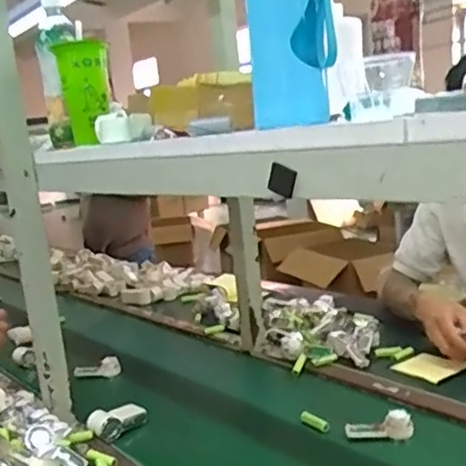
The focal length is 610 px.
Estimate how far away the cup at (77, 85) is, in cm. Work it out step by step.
Opposite edges: (74, 40), (98, 143)
Physical span: about 14.8 cm
Apparent span = sqrt((98 - 74)^2 + (143 - 40)^2) = 106 px
Depth = focal length * physical span / apparent span = 610 * 14.8 / 106 = 85.2 cm
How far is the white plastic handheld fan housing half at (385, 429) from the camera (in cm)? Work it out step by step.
Opposite edges: (344, 425), (413, 425)
Physical span: about 10.1 cm
Apparent span = 413 - 344 = 69 px
Depth = focal length * physical span / apparent span = 610 * 10.1 / 69 = 89.3 cm
